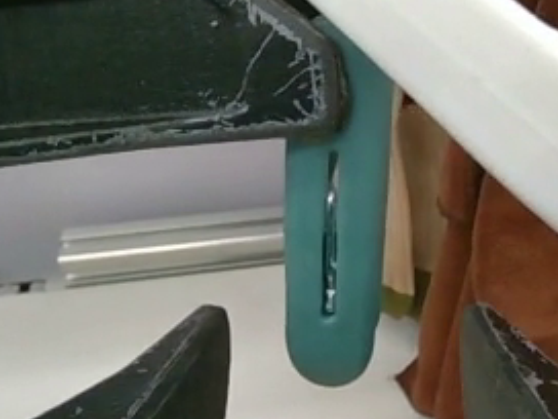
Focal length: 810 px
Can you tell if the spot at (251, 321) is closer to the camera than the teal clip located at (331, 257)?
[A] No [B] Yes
[A] No

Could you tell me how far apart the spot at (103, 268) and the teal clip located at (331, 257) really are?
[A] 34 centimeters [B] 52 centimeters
[B] 52 centimeters

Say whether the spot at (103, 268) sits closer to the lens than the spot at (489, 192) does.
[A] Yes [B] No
[B] No

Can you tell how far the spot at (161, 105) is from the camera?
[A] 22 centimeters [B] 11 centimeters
[B] 11 centimeters

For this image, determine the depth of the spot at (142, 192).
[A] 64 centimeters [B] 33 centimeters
[A] 64 centimeters

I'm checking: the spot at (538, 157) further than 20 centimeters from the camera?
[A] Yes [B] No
[B] No

